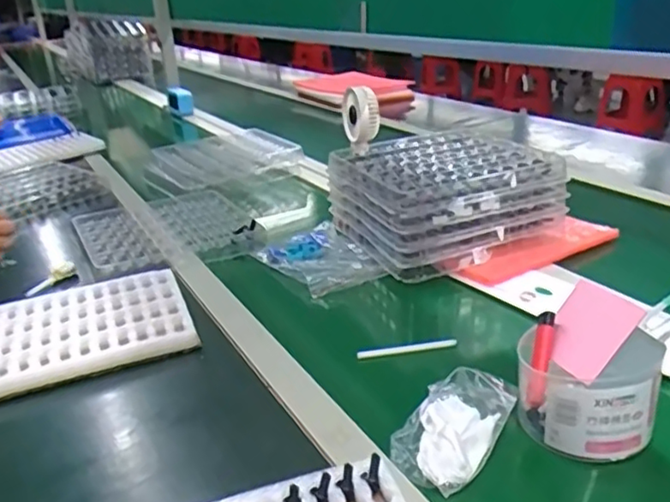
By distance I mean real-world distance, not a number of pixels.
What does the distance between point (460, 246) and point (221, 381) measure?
35.2cm

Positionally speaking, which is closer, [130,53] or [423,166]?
[423,166]

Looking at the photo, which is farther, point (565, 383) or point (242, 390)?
point (242, 390)

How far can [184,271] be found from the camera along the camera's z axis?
2.832ft

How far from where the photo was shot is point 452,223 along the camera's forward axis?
2.599 feet

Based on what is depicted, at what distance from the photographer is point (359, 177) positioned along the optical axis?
2.916ft

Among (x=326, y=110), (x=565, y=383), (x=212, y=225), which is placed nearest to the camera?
(x=565, y=383)

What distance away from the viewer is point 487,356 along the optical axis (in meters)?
0.867

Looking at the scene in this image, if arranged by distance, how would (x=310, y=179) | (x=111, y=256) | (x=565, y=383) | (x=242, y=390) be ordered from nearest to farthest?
(x=565, y=383) < (x=242, y=390) < (x=111, y=256) < (x=310, y=179)

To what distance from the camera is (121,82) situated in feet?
7.424

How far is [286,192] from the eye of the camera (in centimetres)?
122.9

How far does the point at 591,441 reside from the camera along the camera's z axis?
0.501 m

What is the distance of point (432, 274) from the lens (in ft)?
2.610

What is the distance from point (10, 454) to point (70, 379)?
0.105 metres

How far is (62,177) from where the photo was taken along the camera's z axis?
3.990 ft

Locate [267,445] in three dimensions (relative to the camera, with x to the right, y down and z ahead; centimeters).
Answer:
(-6.0, 17.4, 56.5)

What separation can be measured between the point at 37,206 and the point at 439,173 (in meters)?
0.743

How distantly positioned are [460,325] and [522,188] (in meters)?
0.199

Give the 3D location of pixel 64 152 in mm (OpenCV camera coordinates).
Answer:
(-597, -219, 1398)

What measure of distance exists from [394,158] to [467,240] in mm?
181

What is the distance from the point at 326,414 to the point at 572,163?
2.826ft

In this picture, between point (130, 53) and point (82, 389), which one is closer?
point (82, 389)

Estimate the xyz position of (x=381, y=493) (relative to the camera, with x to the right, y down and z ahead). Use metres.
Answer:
(0.035, 0.180, 0.468)
